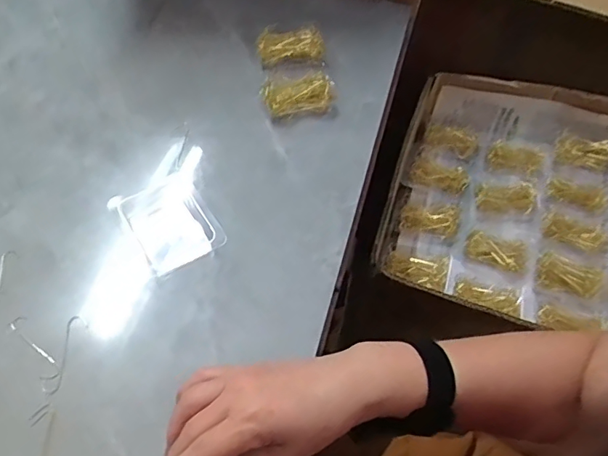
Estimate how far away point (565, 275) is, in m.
0.568
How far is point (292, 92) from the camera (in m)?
0.513
